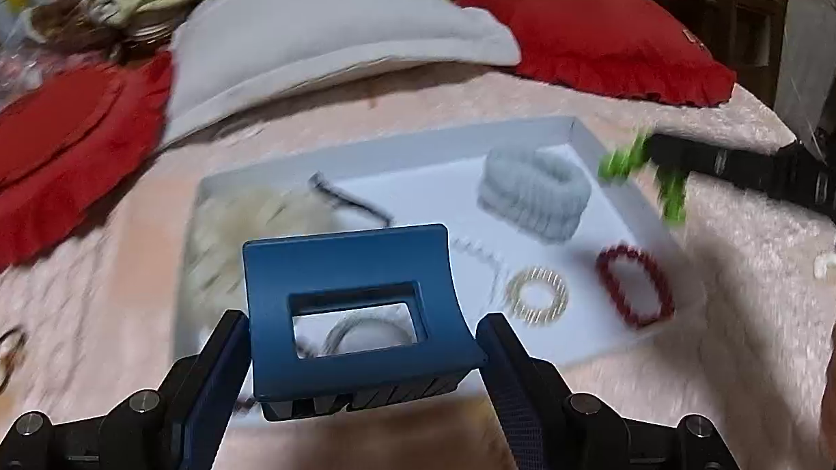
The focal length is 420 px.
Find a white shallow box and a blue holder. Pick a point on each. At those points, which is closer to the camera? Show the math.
White shallow box: at (423, 177), depth: about 34.9 cm
Blue holder: at (377, 267), depth: about 12.4 cm
Comparison: 12.4 < 34.9
Answer: blue holder
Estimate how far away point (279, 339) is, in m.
0.109
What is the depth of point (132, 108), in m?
0.379
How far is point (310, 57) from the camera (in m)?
0.400
